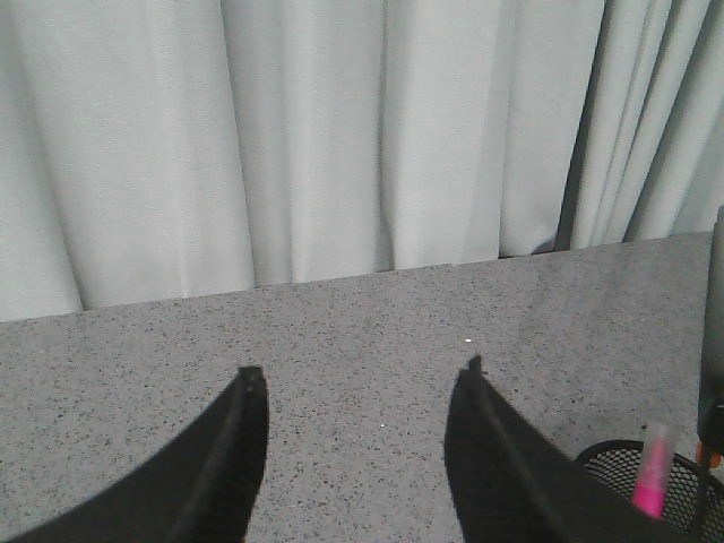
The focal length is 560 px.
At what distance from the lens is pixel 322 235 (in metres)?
0.559

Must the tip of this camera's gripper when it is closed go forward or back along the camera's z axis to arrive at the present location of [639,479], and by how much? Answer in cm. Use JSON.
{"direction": "forward", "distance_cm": 16.8}

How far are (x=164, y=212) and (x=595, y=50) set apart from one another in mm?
468

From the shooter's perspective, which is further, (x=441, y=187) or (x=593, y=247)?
(x=593, y=247)

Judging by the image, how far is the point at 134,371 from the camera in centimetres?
45.6

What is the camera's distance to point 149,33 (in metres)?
0.400

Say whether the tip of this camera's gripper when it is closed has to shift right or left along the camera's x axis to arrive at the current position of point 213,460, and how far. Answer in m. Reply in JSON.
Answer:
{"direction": "left", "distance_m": 0.020}

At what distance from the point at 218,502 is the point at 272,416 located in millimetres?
368

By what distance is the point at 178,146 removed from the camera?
1.472 ft

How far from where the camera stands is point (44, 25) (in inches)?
16.68

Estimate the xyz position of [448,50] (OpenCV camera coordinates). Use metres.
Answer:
(0.076, -0.177, 0.499)

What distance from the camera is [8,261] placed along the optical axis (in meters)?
0.471

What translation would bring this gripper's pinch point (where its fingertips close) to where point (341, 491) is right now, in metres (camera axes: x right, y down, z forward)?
(-0.014, 0.130, 0.261)

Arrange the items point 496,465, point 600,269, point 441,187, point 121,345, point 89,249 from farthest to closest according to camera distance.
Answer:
point 600,269 → point 441,187 → point 89,249 → point 121,345 → point 496,465

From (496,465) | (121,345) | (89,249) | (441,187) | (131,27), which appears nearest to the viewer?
(496,465)

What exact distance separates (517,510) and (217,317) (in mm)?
472

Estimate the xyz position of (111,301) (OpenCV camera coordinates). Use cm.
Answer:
(-24.7, 5.2, 55.3)

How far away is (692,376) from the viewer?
0.499m

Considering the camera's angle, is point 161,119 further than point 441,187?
No

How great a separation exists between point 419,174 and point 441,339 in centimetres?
16.7

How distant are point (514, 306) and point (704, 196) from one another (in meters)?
0.369

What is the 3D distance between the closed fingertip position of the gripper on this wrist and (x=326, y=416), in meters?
0.331

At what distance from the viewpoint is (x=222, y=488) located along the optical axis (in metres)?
0.078

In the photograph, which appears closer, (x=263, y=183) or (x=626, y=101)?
(x=263, y=183)

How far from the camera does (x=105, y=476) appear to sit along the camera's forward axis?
1.229 ft

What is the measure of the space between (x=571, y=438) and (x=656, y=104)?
16.48 inches

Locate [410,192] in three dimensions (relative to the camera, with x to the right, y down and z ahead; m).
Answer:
(0.049, -0.058, 0.577)
